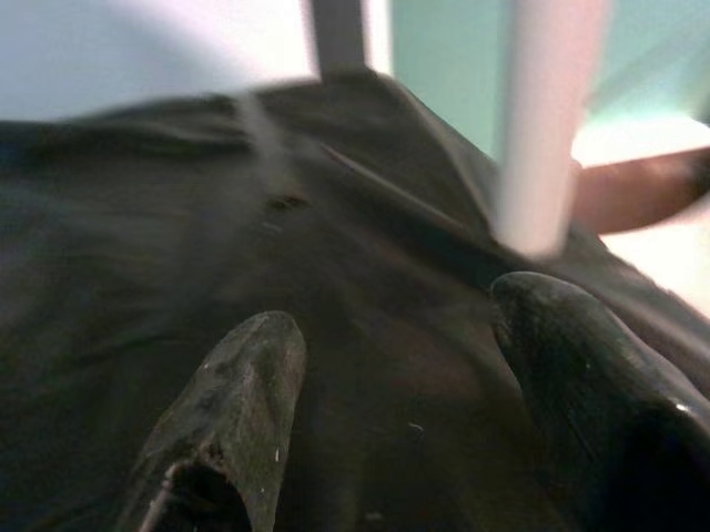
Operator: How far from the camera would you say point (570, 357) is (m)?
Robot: 0.070 m
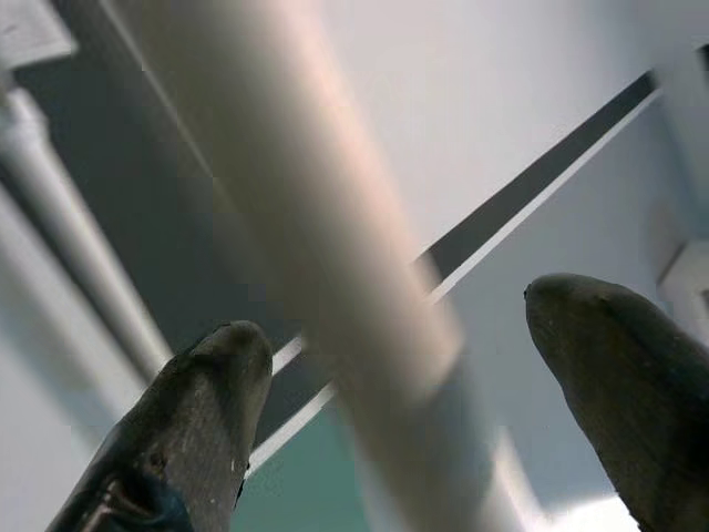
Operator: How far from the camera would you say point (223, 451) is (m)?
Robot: 0.071 m
